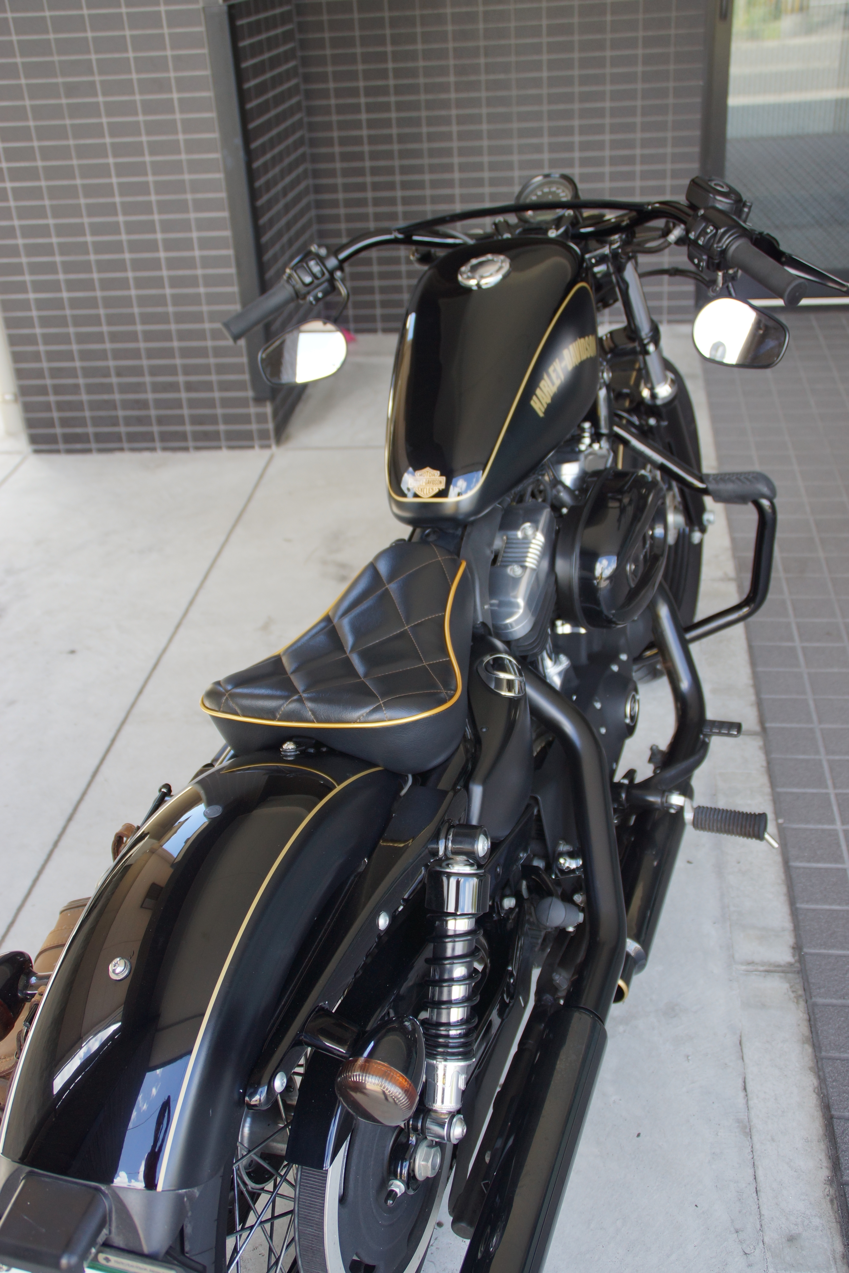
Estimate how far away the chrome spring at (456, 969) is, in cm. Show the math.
Endpoints: (460, 825), (451, 1112)
Physical size: about 28.4 cm
Apparent size = sqrt((460 - 451)^2 + (1112 - 825)^2) = 287 px
Focal length: about 1270 px
Depth = focal length * physical size / apparent size = 1270 * 28.4 / 287 = 125.7 cm
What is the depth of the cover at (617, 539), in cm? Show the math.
Endpoints: (610, 469), (610, 628)
Physical size: about 20.8 cm
Apparent size = 628 - 469 = 159 px
Depth = focal length * physical size / apparent size = 1270 * 20.8 / 159 = 166.1 cm
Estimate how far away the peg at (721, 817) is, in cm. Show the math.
Endpoints: (664, 805), (768, 830)
Physical size: about 14.2 cm
Apparent size = sqrt((768 - 664)^2 + (830 - 805)^2) = 107 px
Depth = focal length * physical size / apparent size = 1270 * 14.2 / 107 = 168.5 cm
